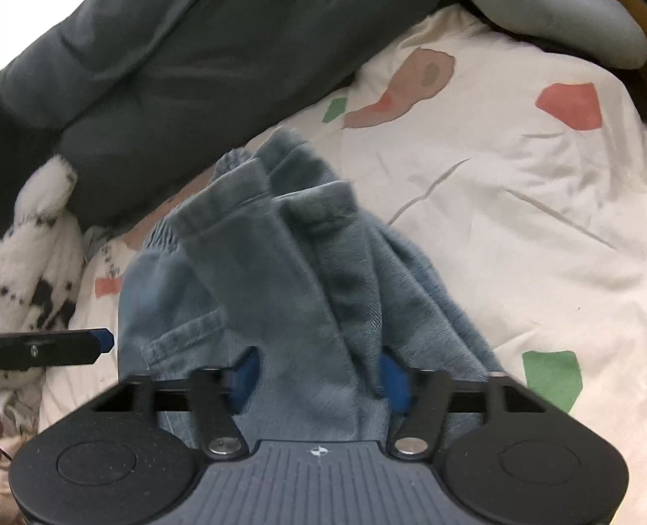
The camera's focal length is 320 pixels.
Guess how far the spot at pixel 338,19 is from the lens.
312 mm

Could you estimate how far the jeans at pixel 260,289 is from the camera?
141 mm

Between the spot at pixel 194,116 and the jeans at pixel 260,289, how far is it?
364 mm

Please tell me the depth of the spot at pixel 194,116 as seen from the camera.
388 mm

How much further from the camera does the spot at pixel 200,117 appear to be than the spot at pixel 585,265?
228 mm

Is the spot at pixel 334,47 nearer the camera than the spot at pixel 460,106, or is it the reverse?
the spot at pixel 460,106

How far off is the spot at pixel 143,84 from whoever took this picture?
353 mm

